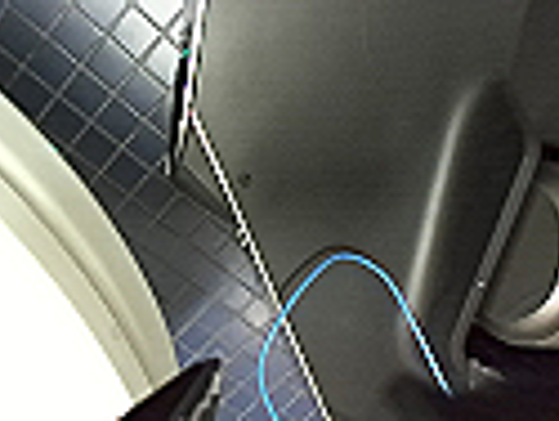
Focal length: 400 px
Question: The surface at (x=60, y=127) vs the surface at (x=270, y=221): is the first one farther from the camera? True or false?
Answer: True.

Question: If you measured from the camera, would the dark blue tiled floor at pixel (x=109, y=145) or the surface at (x=310, y=194) be closer?
Answer: The surface at (x=310, y=194).

Question: What's farther from the viewpoint: the surface at (x=538, y=127) or the surface at (x=377, y=42)?
Answer: The surface at (x=538, y=127).

Question: Under 30 cm from the camera, the surface at (x=64, y=78)? True or false?
Answer: False.

Question: Is the camera more than 21 cm away from the surface at (x=364, y=29)? True or false?
Answer: True.

Question: dist the dark blue tiled floor at pixel (x=109, y=145) to the surface at (x=270, y=221), in cm?
Answer: Approx. 38.1 cm.

